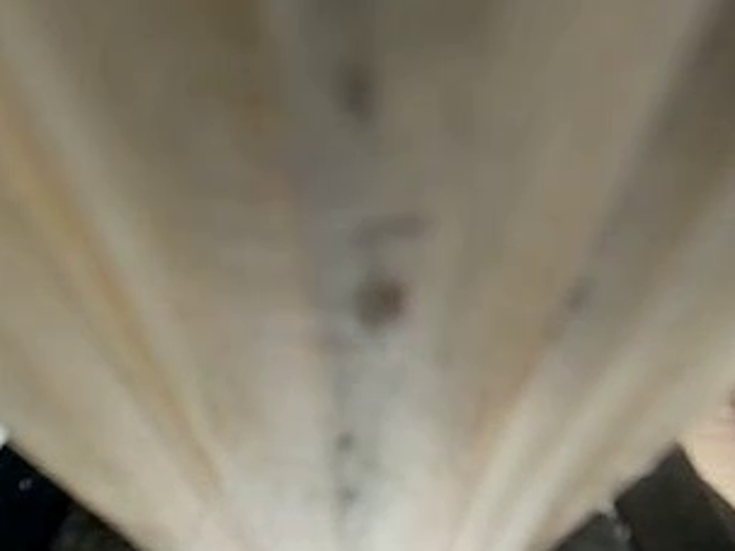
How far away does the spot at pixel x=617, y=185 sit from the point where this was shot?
Roughly 0.045 m
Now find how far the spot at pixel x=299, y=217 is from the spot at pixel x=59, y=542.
Roughly 0.039 m
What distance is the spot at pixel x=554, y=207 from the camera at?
Roughly 0.046 m
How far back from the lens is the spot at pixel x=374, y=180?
Roughly 0.044 m
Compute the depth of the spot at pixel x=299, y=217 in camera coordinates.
Roughly 0.045 m
